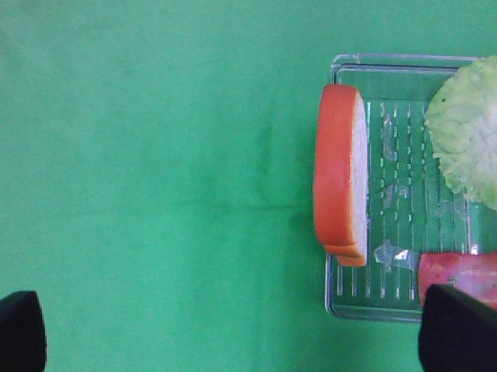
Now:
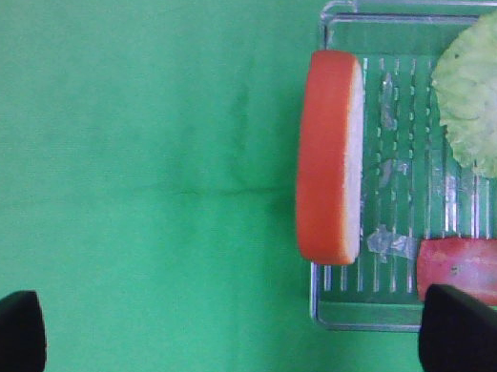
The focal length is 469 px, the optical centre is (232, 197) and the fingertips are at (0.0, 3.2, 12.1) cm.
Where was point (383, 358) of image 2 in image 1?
[390, 356]
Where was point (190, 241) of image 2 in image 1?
[221, 248]
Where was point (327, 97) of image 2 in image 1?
[336, 117]
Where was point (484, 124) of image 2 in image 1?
[470, 156]
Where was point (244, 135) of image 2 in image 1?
[267, 162]
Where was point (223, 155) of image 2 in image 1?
[250, 178]
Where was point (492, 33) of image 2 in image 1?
[470, 81]
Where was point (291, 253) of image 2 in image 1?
[307, 262]
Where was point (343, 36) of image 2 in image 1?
[350, 83]
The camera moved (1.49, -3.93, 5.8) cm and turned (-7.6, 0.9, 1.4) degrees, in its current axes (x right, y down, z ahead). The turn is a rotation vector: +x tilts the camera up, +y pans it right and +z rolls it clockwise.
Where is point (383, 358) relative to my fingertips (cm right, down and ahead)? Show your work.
Match in image 1: (390, 356)
Lens distortion: small
Corrected for the turn = (390, 356) rotated by (7.6, -0.9, -1.4) degrees = (380, 285)
Parallax in y = 285 - 358 = -73 px
Pixels from centre = 285 - 197 = 88 px
Depth = (focal length * move down - pixels from centre * move ahead) / parallax = (469 * (-3.93) - 88 * 5.8) / (-73) = (-1843.17 - 510.4) / (-73) = -2353.57 / (-73) = 32.2 cm
Right of the camera ~ 10.3 cm
Down from the camera ~ 10.9 cm
Offset = (right, down, depth) - fingertips = (10.3, 10.9, 32.2) - (0.0, 3.2, 12.1) = (10.3, 7.7, 20.1) cm
Between the fingers? no
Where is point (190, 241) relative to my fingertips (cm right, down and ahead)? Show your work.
Match in image 1: (221, 248)
Lens distortion: small
Corrected for the turn = (221, 248) rotated by (7.6, -0.9, -1.4) degrees = (214, 186)
Parallax in y = 186 - 241 = -55 px
Pixels from centre = 186 - 197 = -11 px
Depth = (focal length * move down - pixels from centre * move ahead) / parallax = (469 * (-3.93) - (-11) * 5.8) / (-55) = (-1843.17 - (-63.8)) / (-55) = -1779.37 / (-55) = 32.4 cm
Right of the camera = (x - centre x) * depth / focal length = (190 - 232) * 32.4 / 469 = -2.9 cm
Down from the camera = (y - centre y) * depth / focal length = (241 - 197) * 32.4 / 469 = 3.0 cm
Offset = (right, down, depth) - fingertips = (-2.9, 3.0, 32.4) - (0.0, 3.2, 12.1) = (-2.9, -0.2, 20.3) cm
Between the fingers? no
